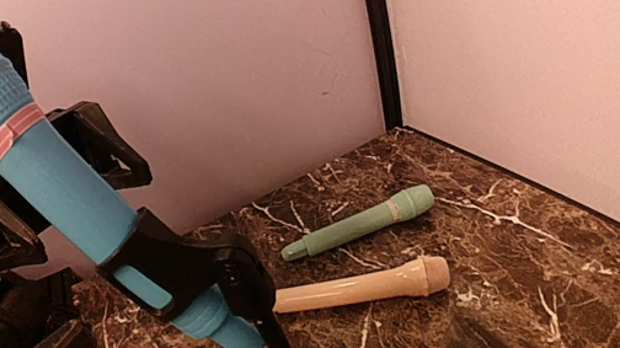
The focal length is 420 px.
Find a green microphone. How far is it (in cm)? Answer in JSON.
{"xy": [410, 202], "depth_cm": 57.7}
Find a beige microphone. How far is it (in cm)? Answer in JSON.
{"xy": [423, 276], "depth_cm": 44.6}
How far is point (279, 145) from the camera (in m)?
0.80
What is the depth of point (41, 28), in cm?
55.3
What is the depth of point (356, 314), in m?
0.47
